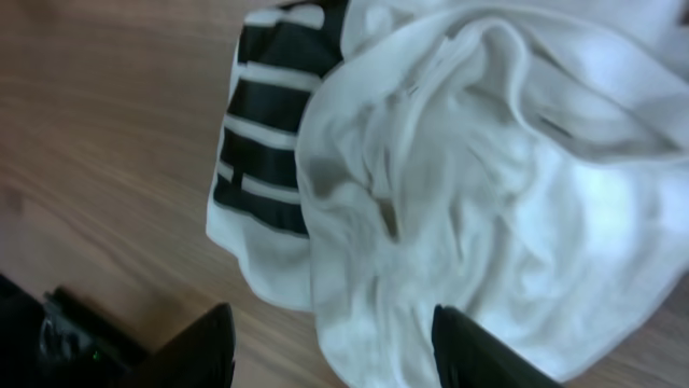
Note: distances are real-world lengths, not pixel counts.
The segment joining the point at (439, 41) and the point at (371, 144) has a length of 47 millimetres.
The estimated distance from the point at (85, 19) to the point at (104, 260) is 252 millimetres.
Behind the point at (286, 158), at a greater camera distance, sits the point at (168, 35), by 99 millimetres.
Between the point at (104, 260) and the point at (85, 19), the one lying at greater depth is the point at (104, 260).
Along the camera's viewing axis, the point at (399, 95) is 136 millimetres out.
